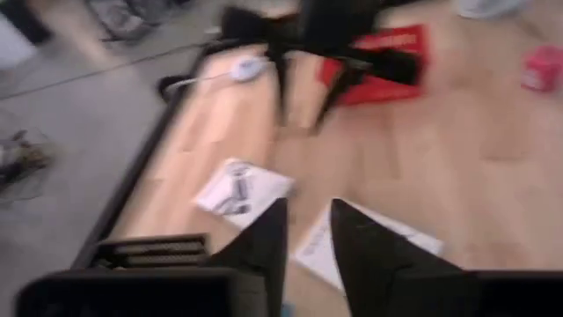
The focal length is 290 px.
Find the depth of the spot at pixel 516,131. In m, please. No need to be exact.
0.36
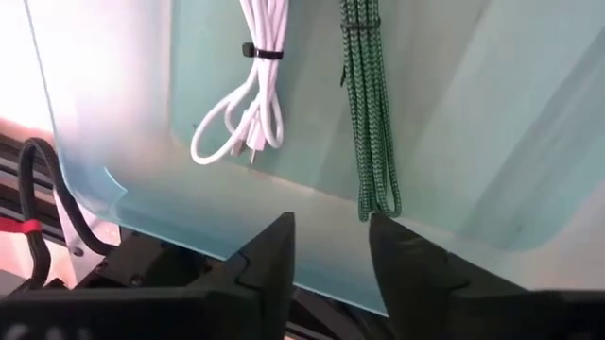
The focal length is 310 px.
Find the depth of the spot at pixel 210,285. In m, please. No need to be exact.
0.06
